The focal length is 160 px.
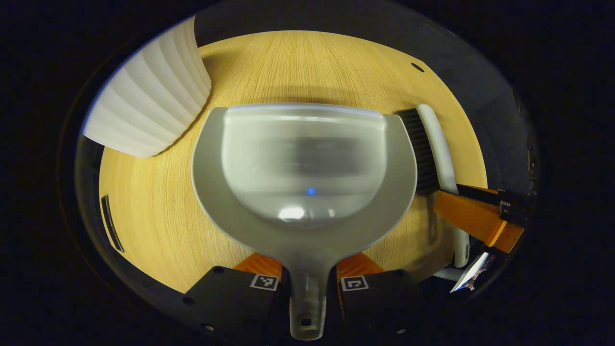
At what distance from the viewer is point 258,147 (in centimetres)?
14.5

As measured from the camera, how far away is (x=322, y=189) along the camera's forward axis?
0.145 m

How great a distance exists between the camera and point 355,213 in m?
0.142

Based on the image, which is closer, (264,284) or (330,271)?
(264,284)

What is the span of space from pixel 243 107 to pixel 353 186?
14.7 centimetres

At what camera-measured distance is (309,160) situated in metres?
0.147

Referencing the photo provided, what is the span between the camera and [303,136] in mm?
148

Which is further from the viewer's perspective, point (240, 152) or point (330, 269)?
point (240, 152)

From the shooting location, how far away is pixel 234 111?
0.455 feet

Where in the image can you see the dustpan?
(302, 163)

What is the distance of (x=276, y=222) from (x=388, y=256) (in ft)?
0.526

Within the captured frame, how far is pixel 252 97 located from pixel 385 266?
1.077ft

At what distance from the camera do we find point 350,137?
15.0 centimetres

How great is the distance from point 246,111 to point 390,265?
0.289 metres

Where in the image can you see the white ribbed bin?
[149,96]

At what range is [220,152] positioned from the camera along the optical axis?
14.0cm

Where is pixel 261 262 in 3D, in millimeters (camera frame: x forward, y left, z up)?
(88, 31, -68)

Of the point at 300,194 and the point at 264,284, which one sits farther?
the point at 300,194

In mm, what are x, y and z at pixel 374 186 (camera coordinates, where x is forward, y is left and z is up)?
(147, -70, -12)
